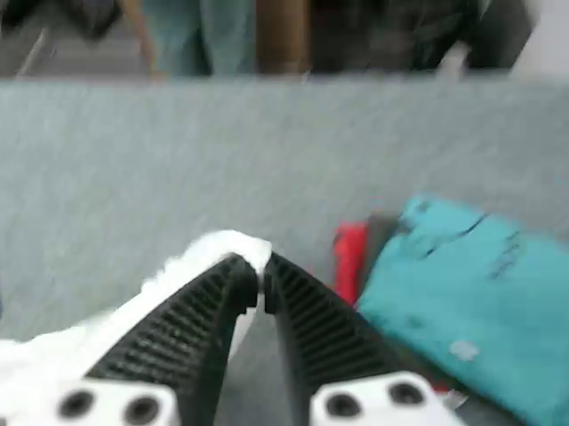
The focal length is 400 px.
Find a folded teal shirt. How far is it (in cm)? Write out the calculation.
Location: (461, 294)
Endpoints: (453, 375), (533, 234)
Apparent size = √((533 - 453)² + (375 - 234)²) = 162 px
True size ≈ 13.3 cm
Depth = focal length × true size / apparent size = 400 × 13.3 / 162 = 32.8 cm
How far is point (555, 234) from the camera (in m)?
0.379
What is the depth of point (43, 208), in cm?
48.0
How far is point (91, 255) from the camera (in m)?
0.437
